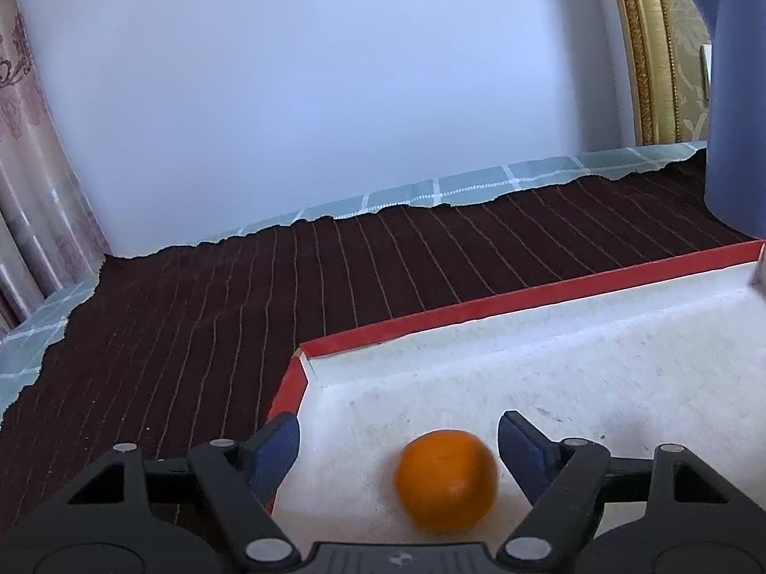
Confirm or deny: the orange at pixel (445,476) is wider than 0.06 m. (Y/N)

N

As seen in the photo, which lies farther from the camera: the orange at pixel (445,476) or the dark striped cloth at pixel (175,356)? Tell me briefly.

The dark striped cloth is further away.

